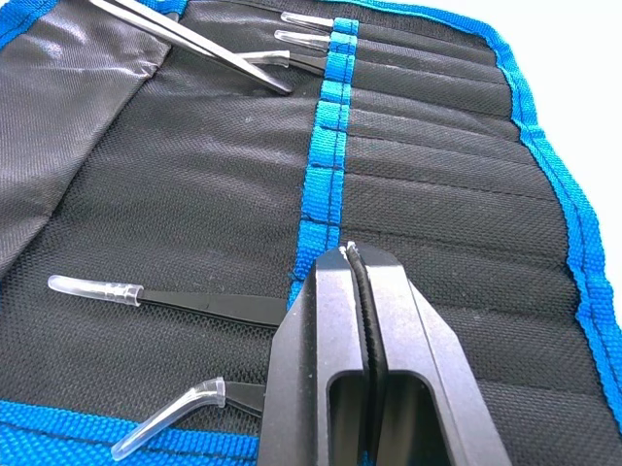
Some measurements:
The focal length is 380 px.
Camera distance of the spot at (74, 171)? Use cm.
12.7 centimeters or so.
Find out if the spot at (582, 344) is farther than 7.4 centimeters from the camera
yes
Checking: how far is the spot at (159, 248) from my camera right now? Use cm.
Estimated at 11.2 centimeters.
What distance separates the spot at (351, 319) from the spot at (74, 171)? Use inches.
4.4 inches
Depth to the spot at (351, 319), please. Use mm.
Looks like 66 millimeters.
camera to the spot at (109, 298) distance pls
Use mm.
About 104 millimeters from the camera.
